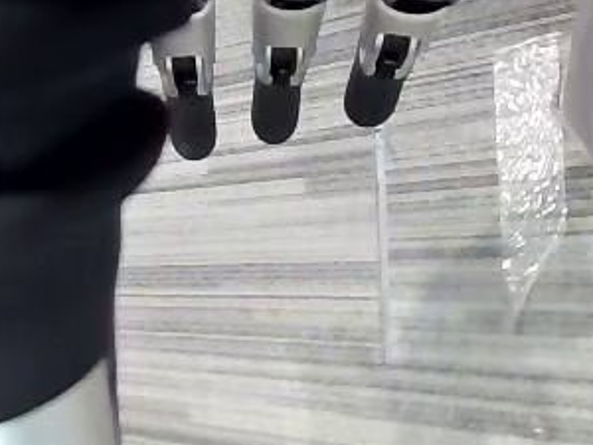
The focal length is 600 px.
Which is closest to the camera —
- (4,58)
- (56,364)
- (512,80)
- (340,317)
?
(4,58)

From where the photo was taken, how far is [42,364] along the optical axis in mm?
69

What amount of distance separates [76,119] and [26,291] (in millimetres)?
19

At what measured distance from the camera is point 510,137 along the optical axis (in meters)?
0.617

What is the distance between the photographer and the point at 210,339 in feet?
2.597

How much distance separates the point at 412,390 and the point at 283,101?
56.9cm

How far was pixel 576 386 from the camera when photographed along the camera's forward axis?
0.610 metres

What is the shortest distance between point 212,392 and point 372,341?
23.9 cm

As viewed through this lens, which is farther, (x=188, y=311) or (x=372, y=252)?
(x=188, y=311)

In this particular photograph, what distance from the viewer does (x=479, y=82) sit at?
0.626 metres

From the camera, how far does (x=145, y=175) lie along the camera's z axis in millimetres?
72

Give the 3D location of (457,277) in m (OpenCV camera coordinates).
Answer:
(0.169, 0.058, 0.651)

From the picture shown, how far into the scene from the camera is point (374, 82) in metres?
0.162

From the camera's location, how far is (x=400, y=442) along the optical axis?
69.1 centimetres

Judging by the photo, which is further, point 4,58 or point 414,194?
point 414,194

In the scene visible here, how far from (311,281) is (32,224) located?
0.670 metres

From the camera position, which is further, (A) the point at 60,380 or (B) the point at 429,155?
(B) the point at 429,155

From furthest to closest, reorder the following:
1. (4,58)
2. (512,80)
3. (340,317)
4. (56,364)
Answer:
(340,317)
(512,80)
(56,364)
(4,58)

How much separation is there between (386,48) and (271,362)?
0.650 m

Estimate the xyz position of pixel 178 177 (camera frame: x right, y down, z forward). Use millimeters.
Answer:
(-162, -62, 798)

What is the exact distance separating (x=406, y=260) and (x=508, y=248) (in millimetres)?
107

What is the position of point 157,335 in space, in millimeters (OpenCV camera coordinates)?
(-197, 157, 829)

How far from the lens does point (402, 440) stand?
0.691 m
